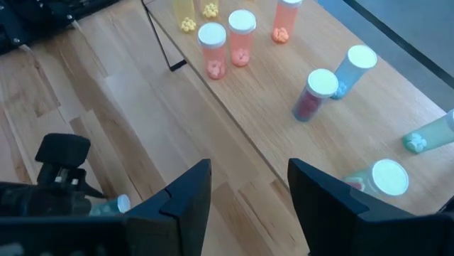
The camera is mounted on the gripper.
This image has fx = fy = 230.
Q: Estimate how much forward motion is left before the fingertips come level with the yellow bottle at column 185, row 15.
[1] 21.0 cm [2] 10.3 cm [3] 42.8 cm
A: [1]
Q: In the wrist view, how should the gripper be shifted to sit in line with the pink medicine bottle at column 211, row 31?
[1] 3.0 cm to the right and 6.5 cm up [2] 3.0 cm to the right and 6.5 cm down [3] 3.0 cm to the left and 6.5 cm down [4] 3.0 cm to the left and 6.5 cm up
A: [4]
Q: What direction, left or right, puts the gripper in line with the yellow bottle at column 185, row 15?
[1] left [2] right
A: [1]
Q: Robot, how far forward along the tool axis is the pink medicine bottle at column 211, row 31 from your fingertips?
[1] 20.8 cm [2] 14.0 cm
A: [2]
Q: Determine the vertical component, in the gripper camera image, of the yellow bottle at column 185, row 15's offset from the gripper's pointing line.
[1] 8.6 cm up [2] 8.6 cm down
A: [1]
